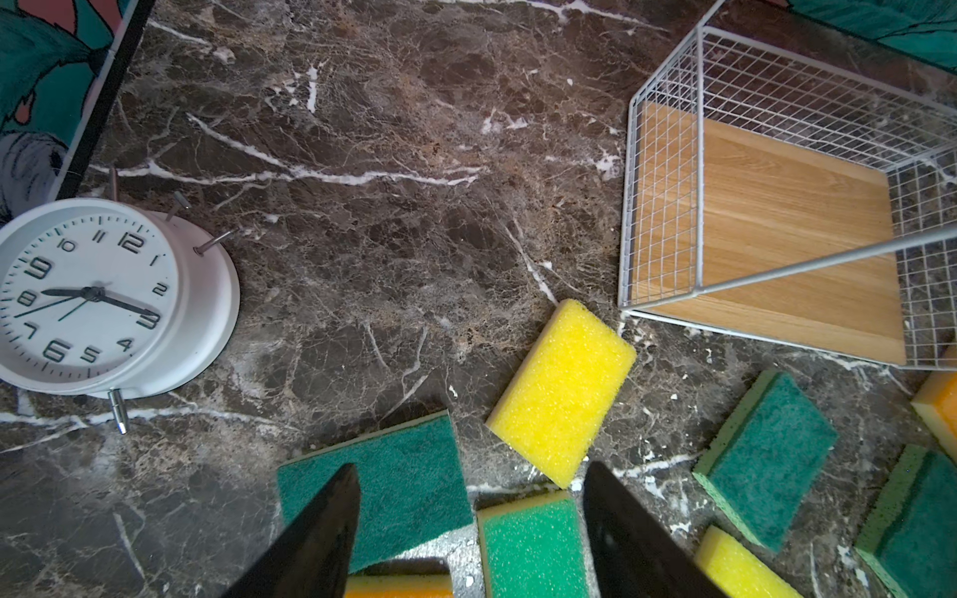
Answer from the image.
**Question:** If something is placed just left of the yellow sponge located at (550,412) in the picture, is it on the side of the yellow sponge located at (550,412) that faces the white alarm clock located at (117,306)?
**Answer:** yes

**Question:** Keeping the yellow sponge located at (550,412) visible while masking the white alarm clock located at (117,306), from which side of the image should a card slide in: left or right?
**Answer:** left

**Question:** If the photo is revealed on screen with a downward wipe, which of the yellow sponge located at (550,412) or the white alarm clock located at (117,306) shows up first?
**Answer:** the white alarm clock

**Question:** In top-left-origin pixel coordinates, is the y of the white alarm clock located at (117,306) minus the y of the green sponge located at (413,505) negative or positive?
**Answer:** negative

